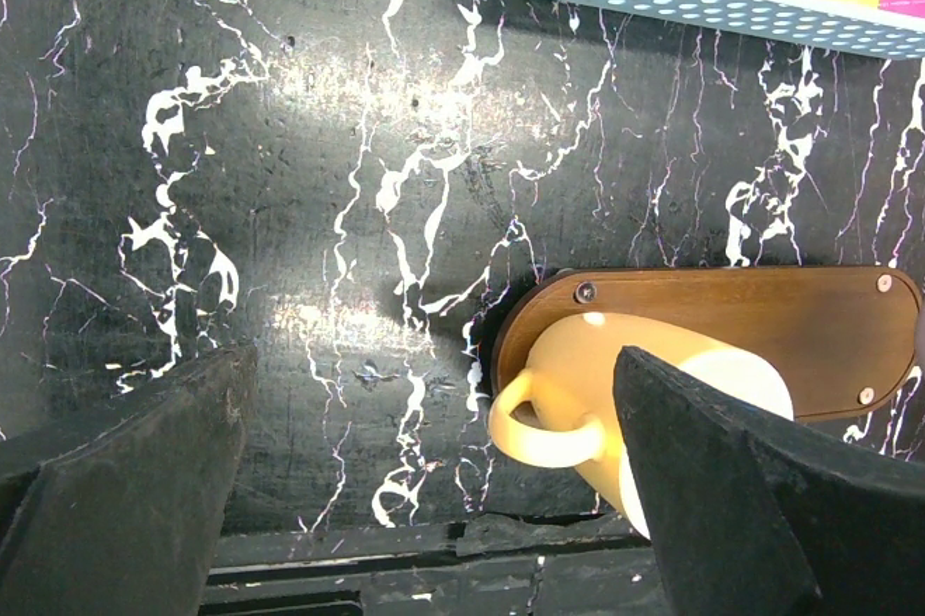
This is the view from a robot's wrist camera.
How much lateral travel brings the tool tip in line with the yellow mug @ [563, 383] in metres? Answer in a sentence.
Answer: The horizontal offset in the image from the tool tip to the yellow mug @ [563, 383] is 0.053 meters right.
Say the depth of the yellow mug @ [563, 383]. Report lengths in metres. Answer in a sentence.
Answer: From the lens, the yellow mug @ [563, 383] is about 0.257 meters away.
